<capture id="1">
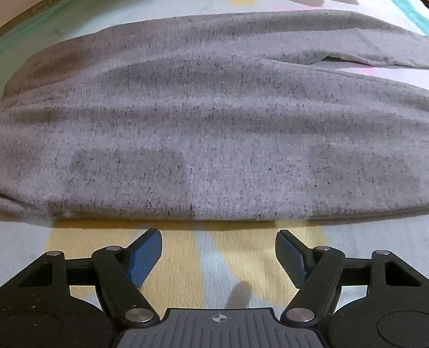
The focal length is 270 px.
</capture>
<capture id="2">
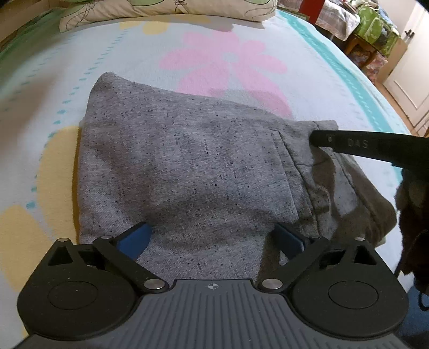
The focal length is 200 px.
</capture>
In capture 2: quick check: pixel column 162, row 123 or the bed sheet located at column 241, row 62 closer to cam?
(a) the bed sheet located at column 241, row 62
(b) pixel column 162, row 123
b
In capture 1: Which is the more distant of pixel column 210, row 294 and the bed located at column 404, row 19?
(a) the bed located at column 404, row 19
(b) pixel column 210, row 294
a
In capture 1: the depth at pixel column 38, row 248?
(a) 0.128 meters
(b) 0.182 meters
b
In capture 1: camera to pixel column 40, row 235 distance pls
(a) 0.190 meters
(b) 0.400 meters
a
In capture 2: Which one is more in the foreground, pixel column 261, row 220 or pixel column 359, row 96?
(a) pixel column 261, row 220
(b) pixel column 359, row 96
a
